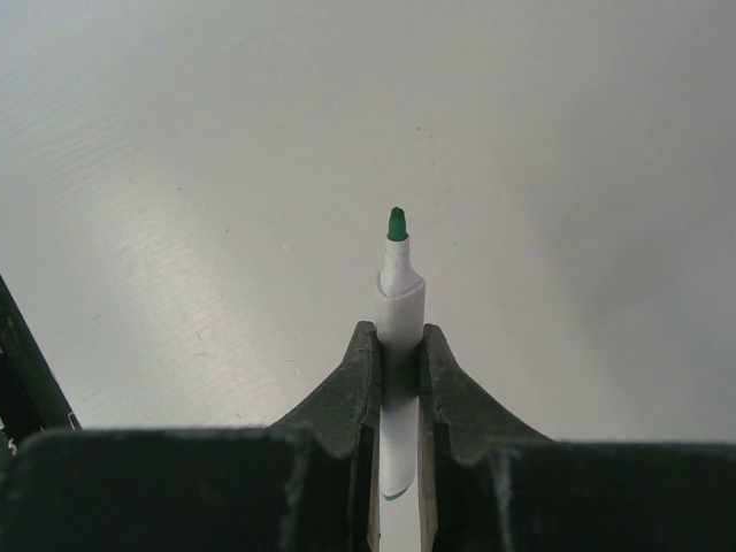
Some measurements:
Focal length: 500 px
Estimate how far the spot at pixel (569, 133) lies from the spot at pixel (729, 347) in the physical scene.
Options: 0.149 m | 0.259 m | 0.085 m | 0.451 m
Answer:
0.149 m
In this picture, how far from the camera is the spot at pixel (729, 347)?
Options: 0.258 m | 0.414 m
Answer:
0.258 m
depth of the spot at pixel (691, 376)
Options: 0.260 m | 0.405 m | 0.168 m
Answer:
0.260 m
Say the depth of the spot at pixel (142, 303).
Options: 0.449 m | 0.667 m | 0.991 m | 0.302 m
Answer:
0.302 m
